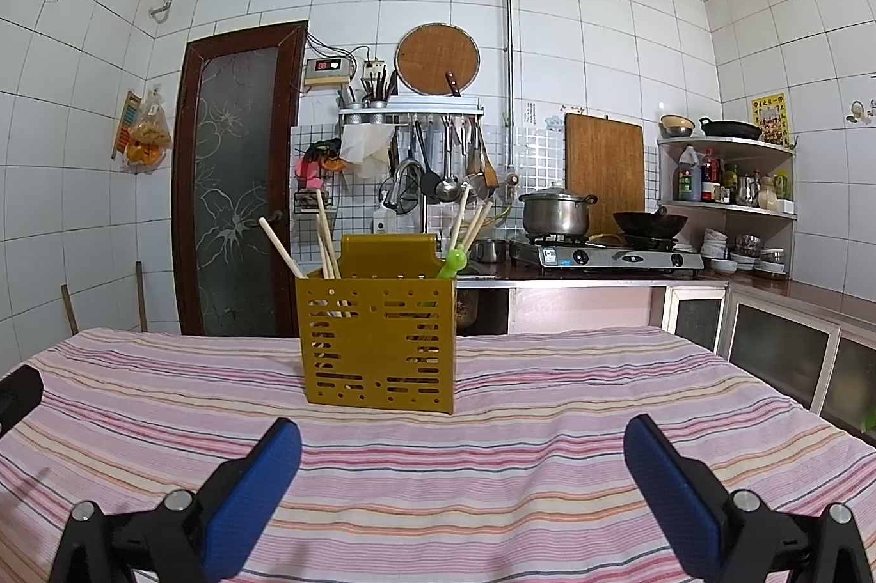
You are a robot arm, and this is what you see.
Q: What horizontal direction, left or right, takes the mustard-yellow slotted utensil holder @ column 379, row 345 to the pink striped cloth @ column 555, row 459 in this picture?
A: right
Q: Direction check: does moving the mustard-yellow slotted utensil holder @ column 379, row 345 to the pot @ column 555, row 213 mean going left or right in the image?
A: right
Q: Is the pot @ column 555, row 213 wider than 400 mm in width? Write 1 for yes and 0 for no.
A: 0
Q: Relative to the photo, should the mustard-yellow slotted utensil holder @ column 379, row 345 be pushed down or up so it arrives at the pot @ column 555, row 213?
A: up
